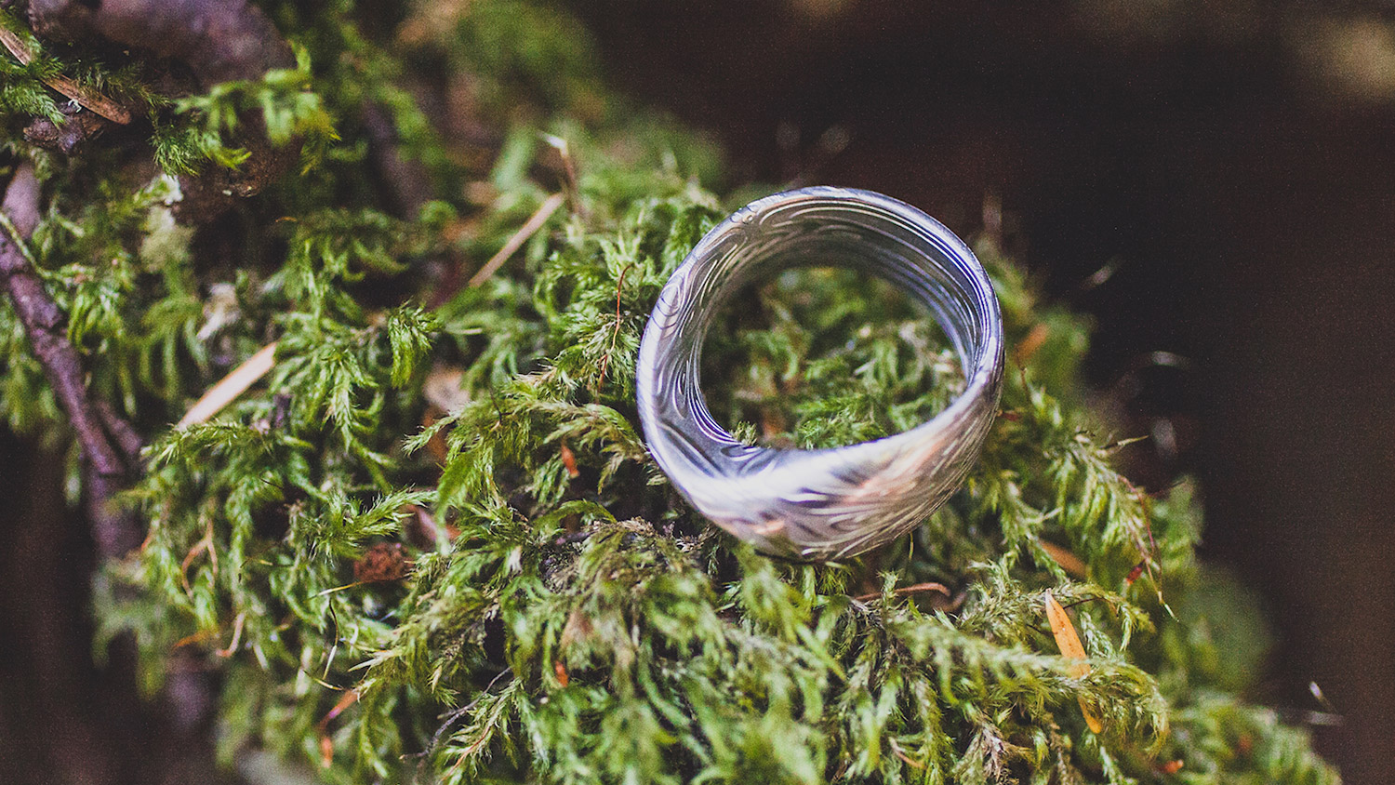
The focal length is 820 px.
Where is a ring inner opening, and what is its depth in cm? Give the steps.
Location: (826, 359)
Edges: (703, 362), (957, 359)
Span in pixels = √((957 − 703)² + (362 − 359)²) = 254 px
Physical span ≈ 1.7 cm
Distance = focal length × physical span ÷ span in pixels = 820 × 1.7 ÷ 254 = 5.5 cm
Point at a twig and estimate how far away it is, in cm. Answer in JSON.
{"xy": [231, 387], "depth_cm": 5.3}
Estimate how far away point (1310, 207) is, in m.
0.07
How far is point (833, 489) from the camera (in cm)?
4.0
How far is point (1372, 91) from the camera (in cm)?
6.8
